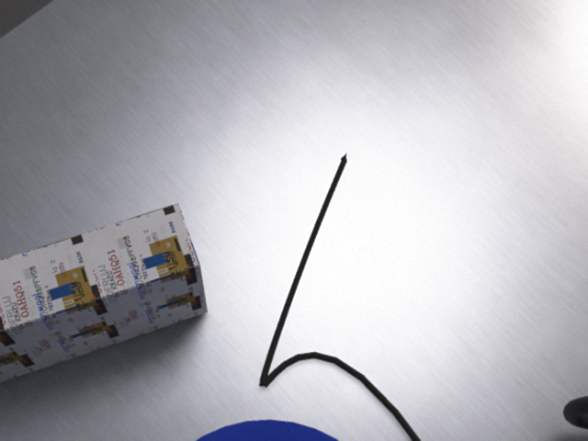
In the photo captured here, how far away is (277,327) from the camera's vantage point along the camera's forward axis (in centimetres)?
64.9

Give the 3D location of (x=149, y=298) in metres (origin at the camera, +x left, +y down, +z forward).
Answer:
(0.083, 0.045, 0.585)

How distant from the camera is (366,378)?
63.9 cm

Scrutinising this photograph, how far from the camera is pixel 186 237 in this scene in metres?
0.570

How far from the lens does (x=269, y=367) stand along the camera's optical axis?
640 millimetres

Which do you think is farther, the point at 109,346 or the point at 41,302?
the point at 109,346

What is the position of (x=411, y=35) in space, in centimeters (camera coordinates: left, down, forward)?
(-8.5, -13.4, 73.4)

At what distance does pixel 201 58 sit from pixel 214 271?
0.159 m

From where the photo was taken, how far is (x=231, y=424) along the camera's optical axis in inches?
24.24

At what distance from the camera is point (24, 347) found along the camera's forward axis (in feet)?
1.924

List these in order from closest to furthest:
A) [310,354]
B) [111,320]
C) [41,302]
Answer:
1. [41,302]
2. [111,320]
3. [310,354]

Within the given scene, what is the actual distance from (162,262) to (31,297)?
73mm

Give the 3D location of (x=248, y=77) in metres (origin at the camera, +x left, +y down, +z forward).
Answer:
(0.032, -0.101, 0.717)

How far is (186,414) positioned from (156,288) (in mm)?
100

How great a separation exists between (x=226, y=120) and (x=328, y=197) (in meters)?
0.091

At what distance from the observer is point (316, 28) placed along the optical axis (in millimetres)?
733

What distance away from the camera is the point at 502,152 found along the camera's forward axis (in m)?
0.703

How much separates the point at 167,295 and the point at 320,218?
0.432 feet

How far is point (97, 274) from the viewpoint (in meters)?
0.561

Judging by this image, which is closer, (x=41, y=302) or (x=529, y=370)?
(x=41, y=302)

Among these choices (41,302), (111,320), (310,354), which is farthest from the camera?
(310,354)

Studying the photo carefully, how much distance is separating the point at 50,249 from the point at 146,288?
0.058 meters
